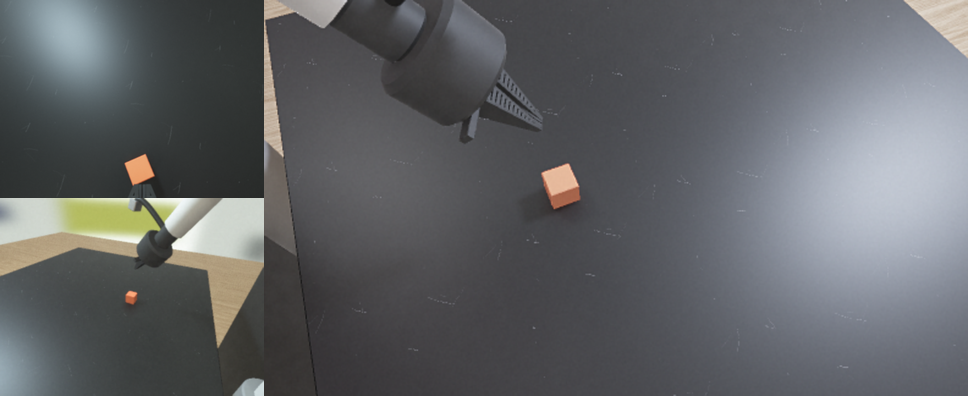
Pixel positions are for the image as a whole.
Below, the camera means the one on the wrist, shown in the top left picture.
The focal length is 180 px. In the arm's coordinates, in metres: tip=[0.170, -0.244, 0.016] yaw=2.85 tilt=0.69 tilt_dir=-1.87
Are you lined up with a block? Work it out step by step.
Block: at (139, 170)
Spot straight below the gripper: (141, 176)
Offset right in the picture ≈ -0.002 m
Offset up in the picture ≈ 0.008 m
Picture right, in the arm's axes = (cos(yaw), sin(yaw)) = (cos(2.85), sin(2.85)) = (-0.958, 0.287)
Picture up, in the arm's axes = (-sin(yaw), cos(yaw)) = (-0.287, -0.958)
Move = offset right × picture right + offset up × picture up = -0.002 × (-0.958, 0.287) + 0.008 × (-0.287, -0.958) = (0.000, -0.008) m
New position = tip + move = (0.170, -0.244) + (0.000, -0.008) = (0.170, -0.252) m
Distance to move = √(0.000² + (-0.008)²) = 0.008 m
Lined up (within 0.02 m)? 0.008 < 0.02, so yes
